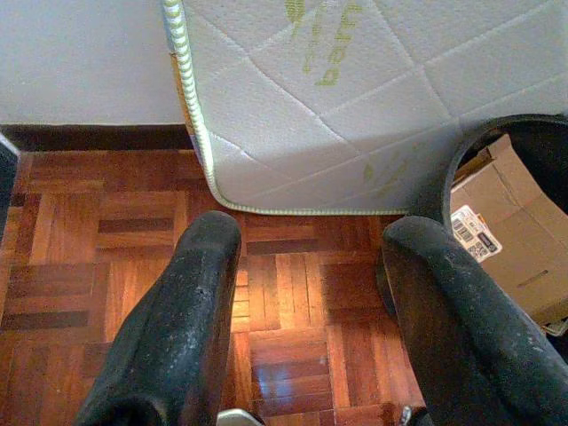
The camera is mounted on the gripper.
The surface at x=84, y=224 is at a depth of 63.7 centimeters.
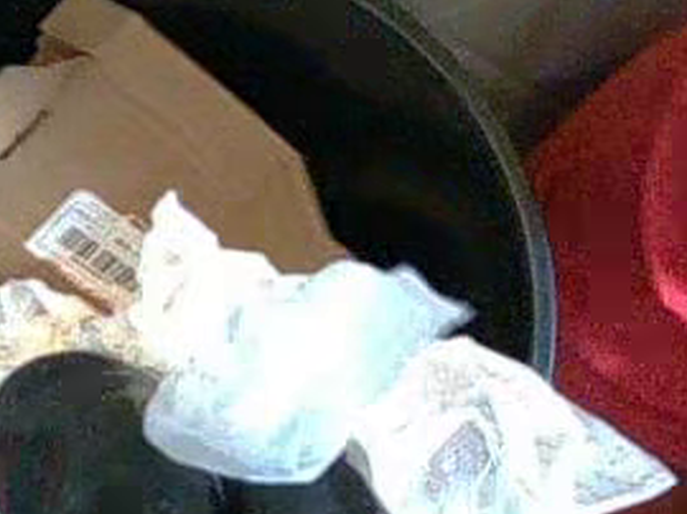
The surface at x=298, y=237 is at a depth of 46.9 centimeters.
